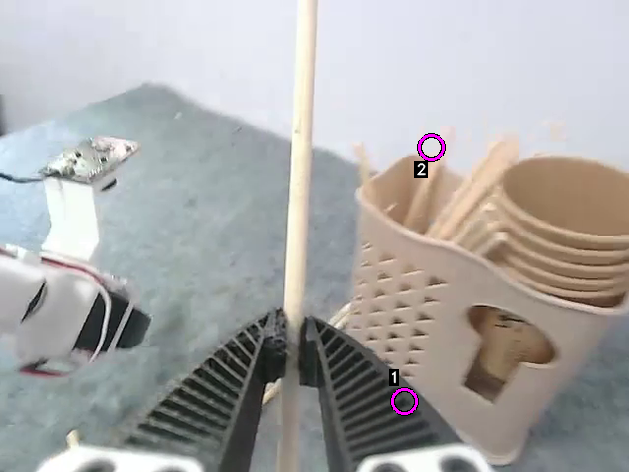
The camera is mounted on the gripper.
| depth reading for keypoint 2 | 52.1 centimeters. |
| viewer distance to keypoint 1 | 9.1 centimeters. |
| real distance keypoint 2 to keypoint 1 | 46.6 centimeters. |
